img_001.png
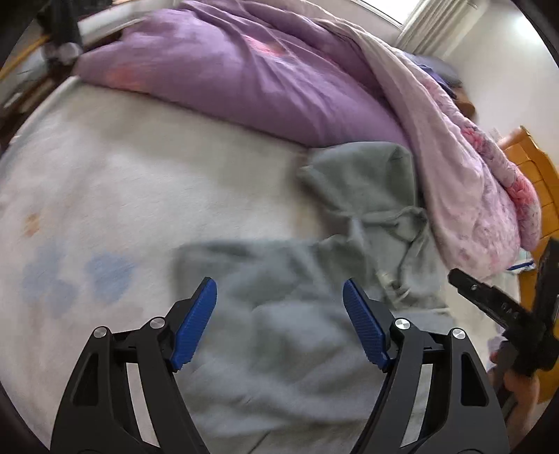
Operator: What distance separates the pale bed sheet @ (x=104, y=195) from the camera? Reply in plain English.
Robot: It's 19.5 cm away.
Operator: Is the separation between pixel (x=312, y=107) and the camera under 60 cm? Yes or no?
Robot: Yes.
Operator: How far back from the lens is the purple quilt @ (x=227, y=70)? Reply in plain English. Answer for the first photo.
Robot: The purple quilt @ (x=227, y=70) sits about 26.3 cm away.
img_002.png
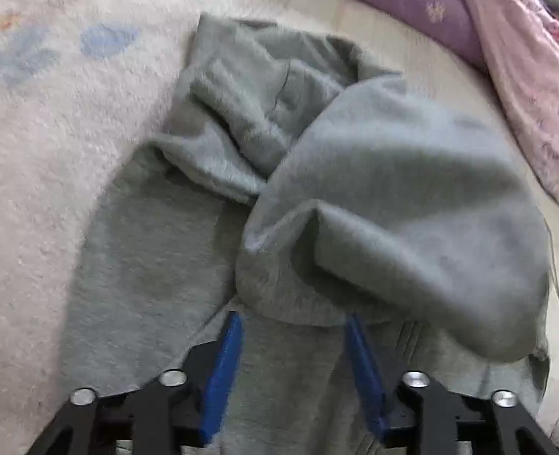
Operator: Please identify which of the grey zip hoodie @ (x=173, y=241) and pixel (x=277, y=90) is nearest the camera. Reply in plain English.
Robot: The grey zip hoodie @ (x=173, y=241) is closer to the camera.
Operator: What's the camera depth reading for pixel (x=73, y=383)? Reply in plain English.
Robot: 13.6 cm from the camera.
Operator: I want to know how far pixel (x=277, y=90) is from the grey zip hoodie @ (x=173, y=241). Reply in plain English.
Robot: Roughly 13.5 cm in a straight line.
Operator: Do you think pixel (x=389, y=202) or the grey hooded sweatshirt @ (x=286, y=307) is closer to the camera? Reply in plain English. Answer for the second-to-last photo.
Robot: Going with the grey hooded sweatshirt @ (x=286, y=307).
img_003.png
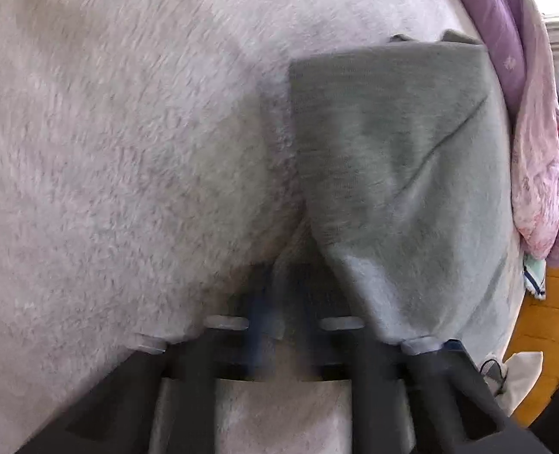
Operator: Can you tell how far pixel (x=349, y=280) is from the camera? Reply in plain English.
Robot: It's 11.5 cm away.
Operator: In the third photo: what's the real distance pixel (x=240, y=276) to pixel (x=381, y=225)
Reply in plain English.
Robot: It's about 7.0 cm.
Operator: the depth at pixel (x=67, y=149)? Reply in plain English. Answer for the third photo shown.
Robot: Close to 7.4 cm.
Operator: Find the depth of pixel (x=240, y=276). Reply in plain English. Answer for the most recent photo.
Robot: It's about 12.3 cm away.
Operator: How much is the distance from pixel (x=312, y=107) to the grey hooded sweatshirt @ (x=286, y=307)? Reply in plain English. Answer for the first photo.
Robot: It's about 28.0 cm.
